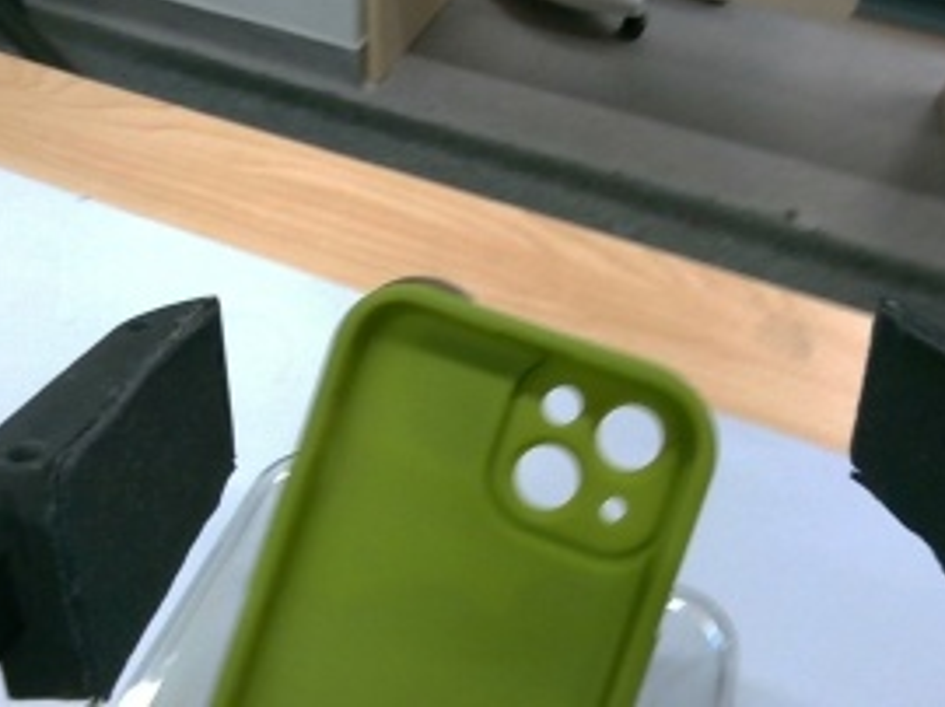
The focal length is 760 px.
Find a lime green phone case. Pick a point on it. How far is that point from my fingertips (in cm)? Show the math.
Where the fingertips would meet: at (534, 330), depth ~ 11.2 cm
Lime green phone case: at (488, 512), depth ~ 15.0 cm
Ahead = object depth - fingertip depth = 15.0 - 11.2 = 3.8 cm
Right of the fingertips ~ -0.6 cm
Down from the fingertips ~ 3.8 cm
Straight-line distance = sqrt(ahead**2 + right**2 + down**2) = sqrt(3.8**2 + (-0.6)**2 + 3.8**2) = 5.4 cm
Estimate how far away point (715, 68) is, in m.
1.700
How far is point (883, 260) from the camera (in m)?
1.302
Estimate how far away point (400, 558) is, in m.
0.151
